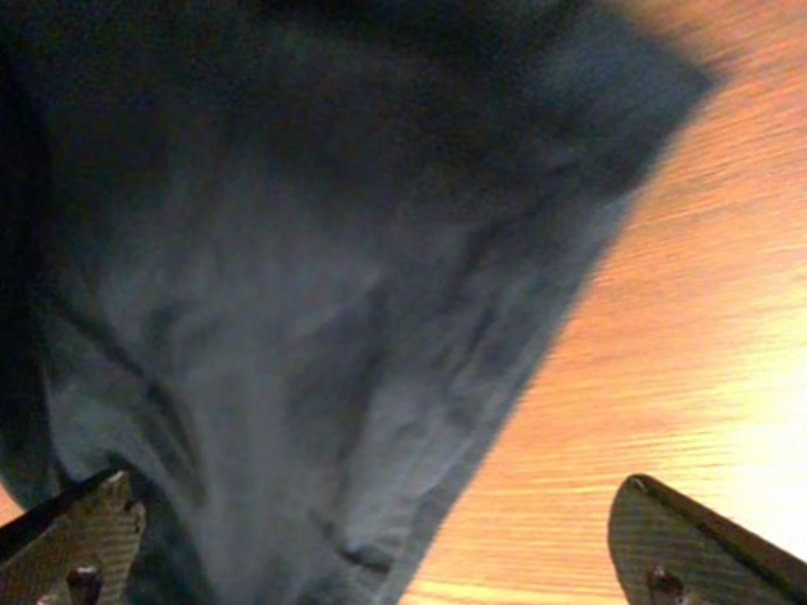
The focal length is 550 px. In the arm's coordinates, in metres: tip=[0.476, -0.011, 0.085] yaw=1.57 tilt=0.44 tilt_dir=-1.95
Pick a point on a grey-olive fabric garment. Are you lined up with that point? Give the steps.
Grey-olive fabric garment: at (342, 173)
Where the gripper would land: (490, 336)
Error right in the picture ≈ -0.052 m
Error up in the picture ≈ 0.051 m
Picture right, in the arm's axes = (cos(yaw), sin(yaw)) = (cos(1.57), sin(1.57)) = (0.001, 1.000)
Picture up, in the arm's axes = (-sin(yaw), cos(yaw)) = (-1.000, 0.001)
Move = error right × picture right + error up × picture up = -0.052 × (0.001, 1.000) + 0.051 × (-1.000, 0.001) = (-0.051, -0.052) m
Goal = tip + move = (0.476, -0.011) + (-0.051, -0.052) = (0.425, -0.063) m
Length of the move = √((-0.051)² + (-0.052)²) = 0.073 m
Lined up (within 0.02 m)? 0.073 ≥ 0.02, so no
